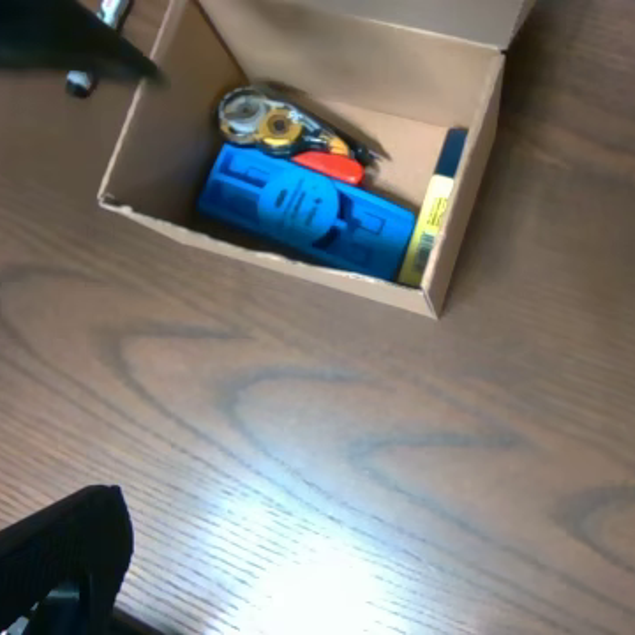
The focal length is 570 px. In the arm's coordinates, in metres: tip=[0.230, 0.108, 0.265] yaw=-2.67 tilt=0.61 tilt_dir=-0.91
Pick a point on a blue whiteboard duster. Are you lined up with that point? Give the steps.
Blue whiteboard duster: pixel (265, 194)
Where the gripper would land if lowered vertically: (450, 444)
Error right in the image ≈ -0.117 m
Error up in the image ≈ 0.160 m
Image right, in the arm's axes = (cos(yaw), sin(yaw)) = (cos(-2.67), sin(-2.67)) = (-0.891, -0.454)
Image up, in the arm's axes = (-sin(yaw), cos(yaw)) = (0.454, -0.891)
Move = error right × image right + error up × image up = -0.117 × (-0.891, -0.454) + 0.160 × (0.454, -0.891) = (0.177, -0.089) m
Target = tip + move = (0.230, 0.108) + (0.177, -0.089) = (0.407, 0.019) m
Distance to move = √(0.177² + (-0.089)²) = 0.198 m
Lined up (within 0.02 m)? 0.198 ≥ 0.02, so no
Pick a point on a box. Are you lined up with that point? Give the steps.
Box: pixel (394, 62)
Where the gripper would land if lowered vertically: (450, 444)
Error right in the image ≈ -0.027 m
Error up in the image ≈ 0.222 m
Image right, in the arm's axes = (cos(yaw), sin(yaw)) = (cos(-2.67), sin(-2.67)) = (-0.891, -0.454)
Image up, in the arm's axes = (-sin(yaw), cos(yaw)) = (0.454, -0.891)
Move = error right × image right + error up × image up = -0.027 × (-0.891, -0.454) + 0.222 × (0.454, -0.891) = (0.125, -0.186) m
Target = tip + move = (0.230, 0.108) + (0.125, -0.186) = (0.355, -0.078) m
Distance to move = √(0.125² + (-0.186)²) = 0.224 m
Lined up (within 0.02 m)? 0.224 ≥ 0.02, so no
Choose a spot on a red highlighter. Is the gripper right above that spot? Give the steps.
Red highlighter: pixel (328, 164)
Where the gripper would land if lowered vertically: (450, 444)
Error right in the image ≈ -0.075 m
Error up in the image ≈ 0.180 m
Image right, in the arm's axes = (cos(yaw), sin(yaw)) = (cos(-2.67), sin(-2.67)) = (-0.891, -0.454)
Image up, in the arm's axes = (-sin(yaw), cos(yaw)) = (0.454, -0.891)
Move = error right × image right + error up × image up = -0.075 × (-0.891, -0.454) + 0.180 × (0.454, -0.891) = (0.149, -0.126) m
Target = tip + move = (0.230, 0.108) + (0.149, -0.126) = (0.379, -0.018) m
Distance to move = √(0.149² + (-0.126)²) = 0.195 m
Lined up (within 0.02 m)? 0.195 ≥ 0.02, so no
